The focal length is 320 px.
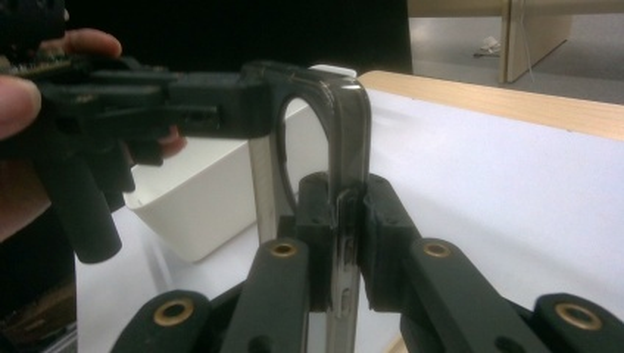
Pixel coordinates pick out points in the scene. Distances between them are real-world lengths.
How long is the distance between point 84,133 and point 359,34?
1.269 metres

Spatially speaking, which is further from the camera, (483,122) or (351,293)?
(483,122)

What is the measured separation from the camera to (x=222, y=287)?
0.304m

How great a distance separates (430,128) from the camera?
0.398 meters

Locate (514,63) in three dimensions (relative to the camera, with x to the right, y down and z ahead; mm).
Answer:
(1025, -573, 1596)

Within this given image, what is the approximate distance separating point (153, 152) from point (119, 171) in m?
0.024

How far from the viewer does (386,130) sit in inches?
16.73

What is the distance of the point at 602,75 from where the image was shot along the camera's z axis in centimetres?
146.6

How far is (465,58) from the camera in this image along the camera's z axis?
200.6cm

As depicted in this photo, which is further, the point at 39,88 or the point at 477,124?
the point at 477,124

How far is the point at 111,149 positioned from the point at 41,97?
29 mm

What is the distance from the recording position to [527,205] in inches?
10.69

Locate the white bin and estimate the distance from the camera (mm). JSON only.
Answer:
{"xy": [199, 199], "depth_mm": 308}

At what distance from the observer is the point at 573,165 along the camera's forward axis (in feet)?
0.945

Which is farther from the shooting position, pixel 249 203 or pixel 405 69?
pixel 405 69

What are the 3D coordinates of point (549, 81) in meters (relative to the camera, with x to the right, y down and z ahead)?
(1.173, -0.472, 1.556)

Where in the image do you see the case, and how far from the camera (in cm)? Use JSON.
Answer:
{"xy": [349, 133], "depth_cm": 8.5}

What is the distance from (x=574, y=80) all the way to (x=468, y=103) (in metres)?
1.514

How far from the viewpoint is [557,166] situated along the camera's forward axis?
0.292 metres
